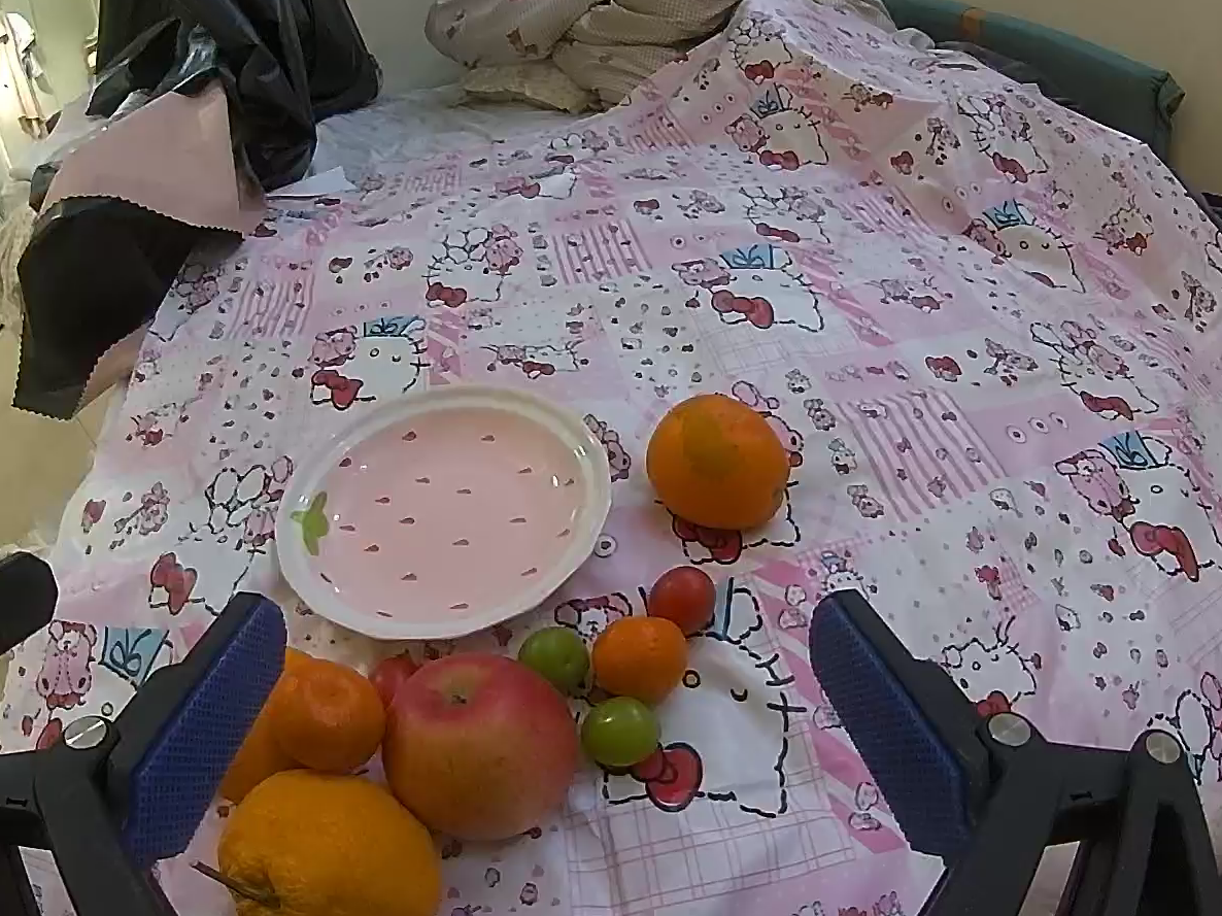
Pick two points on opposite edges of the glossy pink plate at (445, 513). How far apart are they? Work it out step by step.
Actual span ≈ 20.0 cm
Edges: (275, 548), (608, 477)
Apparent span = √((608 − 275)² + (548 − 477)²) = 340 px
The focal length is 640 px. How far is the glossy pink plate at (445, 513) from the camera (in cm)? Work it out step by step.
Distance = focal length × actual span / apparent span = 640 × 20.0 / 340 = 37.6 cm
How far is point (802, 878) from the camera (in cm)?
18.8
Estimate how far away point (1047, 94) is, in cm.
68.1
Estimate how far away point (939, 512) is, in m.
0.314
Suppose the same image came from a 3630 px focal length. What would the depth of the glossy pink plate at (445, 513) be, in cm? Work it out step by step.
Distance = focal length × actual span / apparent span = 3630 × 20.0 / 340 = 213.5 cm
